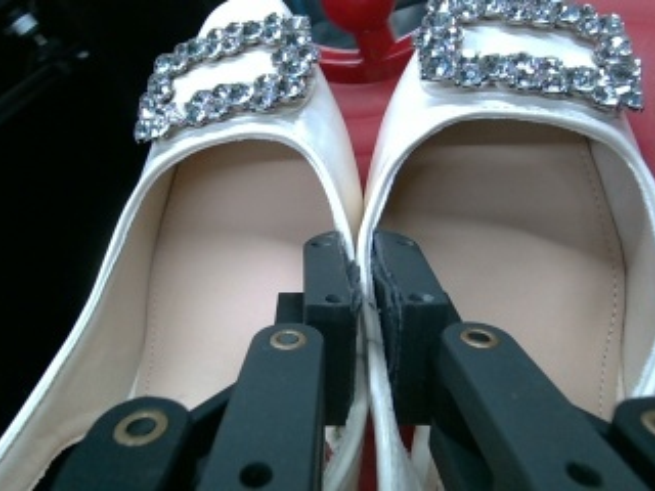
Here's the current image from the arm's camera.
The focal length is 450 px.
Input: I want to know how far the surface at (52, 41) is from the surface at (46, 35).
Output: 1.7 cm
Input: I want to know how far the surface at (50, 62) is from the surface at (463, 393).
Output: 127.7 cm
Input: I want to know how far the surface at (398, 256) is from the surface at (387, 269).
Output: 0.5 cm
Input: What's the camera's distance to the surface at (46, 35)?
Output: It's roughly 103.3 cm from the lens.
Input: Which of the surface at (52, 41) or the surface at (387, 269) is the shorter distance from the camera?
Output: The surface at (387, 269) is closer to the camera.
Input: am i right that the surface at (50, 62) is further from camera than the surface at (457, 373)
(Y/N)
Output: Y
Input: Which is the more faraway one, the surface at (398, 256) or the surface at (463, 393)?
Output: The surface at (398, 256) is further away.
